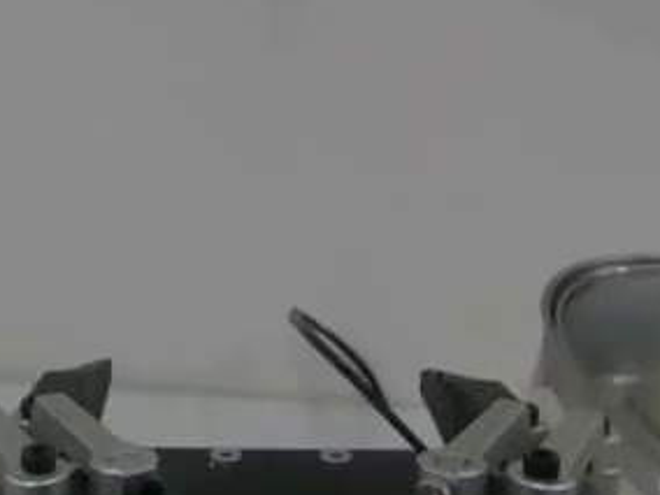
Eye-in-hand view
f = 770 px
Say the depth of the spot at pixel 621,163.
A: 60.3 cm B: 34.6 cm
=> A: 60.3 cm
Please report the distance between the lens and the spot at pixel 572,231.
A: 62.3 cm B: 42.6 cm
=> A: 62.3 cm
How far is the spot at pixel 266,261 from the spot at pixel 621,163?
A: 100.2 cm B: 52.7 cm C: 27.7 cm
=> C: 27.7 cm
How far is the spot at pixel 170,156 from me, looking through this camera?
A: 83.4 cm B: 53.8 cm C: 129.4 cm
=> B: 53.8 cm
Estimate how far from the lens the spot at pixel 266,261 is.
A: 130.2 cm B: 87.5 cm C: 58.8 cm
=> C: 58.8 cm
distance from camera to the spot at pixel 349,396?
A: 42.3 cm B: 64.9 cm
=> B: 64.9 cm
